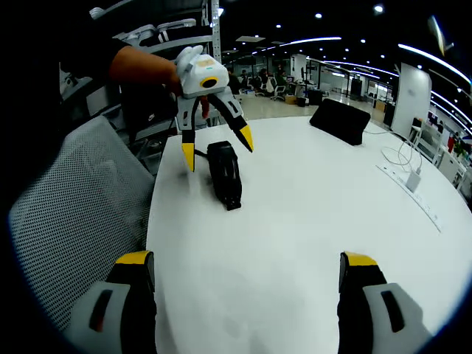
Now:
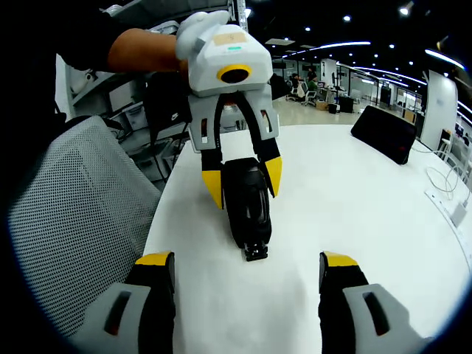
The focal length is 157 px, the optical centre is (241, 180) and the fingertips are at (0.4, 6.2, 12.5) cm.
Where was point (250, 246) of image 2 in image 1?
[229, 199]
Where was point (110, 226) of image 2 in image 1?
[110, 212]
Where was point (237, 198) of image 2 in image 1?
[218, 165]
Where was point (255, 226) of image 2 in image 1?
[231, 182]
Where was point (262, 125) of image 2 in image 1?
[231, 110]
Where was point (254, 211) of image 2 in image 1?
[230, 171]
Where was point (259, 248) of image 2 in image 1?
[235, 200]
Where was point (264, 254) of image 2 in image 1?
[238, 203]
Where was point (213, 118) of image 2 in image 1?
[191, 111]
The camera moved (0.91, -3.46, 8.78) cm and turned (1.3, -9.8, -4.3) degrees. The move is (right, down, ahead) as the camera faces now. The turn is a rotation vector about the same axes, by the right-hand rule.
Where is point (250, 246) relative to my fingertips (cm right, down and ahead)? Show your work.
In image 1: (229, 199)
Lens distortion: too large to triangulate
Depth by eye: about 15.8 cm
Right of the camera: about 1.0 cm
Down from the camera: about 7.1 cm
Offset = (right, down, depth) - fingertips = (1.0, 7.1, 15.8) - (0.4, 6.2, 12.5) = (0.6, 0.9, 3.3) cm
Between the fingers? no
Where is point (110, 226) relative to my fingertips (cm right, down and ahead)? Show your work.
In image 1: (110, 212)
Lens distortion: too large to triangulate
Depth by eye: about 15.5 cm
Right of the camera: about -18.3 cm
Down from the camera: about 6.5 cm
Offset = (right, down, depth) - fingertips = (-18.3, 6.5, 15.5) - (0.4, 6.2, 12.5) = (-18.7, 0.3, 3.0) cm
Between the fingers? no
